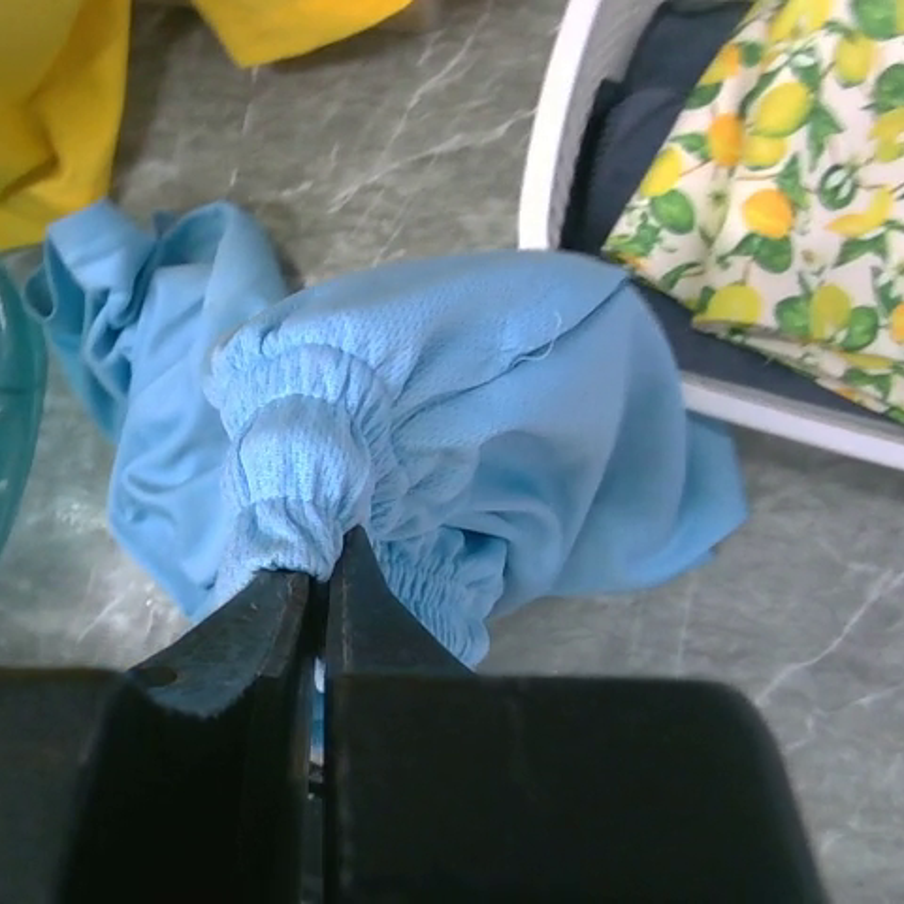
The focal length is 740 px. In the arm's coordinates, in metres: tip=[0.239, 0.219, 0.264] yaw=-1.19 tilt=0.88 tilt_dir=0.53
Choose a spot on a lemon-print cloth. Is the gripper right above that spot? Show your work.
Lemon-print cloth: pixel (784, 215)
Going straight down, the gripper lands at: (433, 477)
Gap right in the picture ≈ 0.158 m
Gap up in the picture ≈ 0.118 m
Picture right, in the arm's axes = (cos(yaw), sin(yaw)) = (cos(-1.19), sin(-1.19)) = (0.372, -0.928)
Picture up, in the arm's axes = (-sin(yaw), cos(yaw)) = (0.928, 0.372)
Move = gap right × picture right + gap up × picture up = 0.158 × (0.372, -0.928) + 0.118 × (0.928, 0.372) = (0.168, -0.103) m
New position = tip + move = (0.239, 0.219) + (0.168, -0.103) = (0.407, 0.116) m
Distance to move = √(0.168² + (-0.103)²) = 0.197 m
Lined up (within 0.02 m)? 0.197 ≥ 0.02, so no
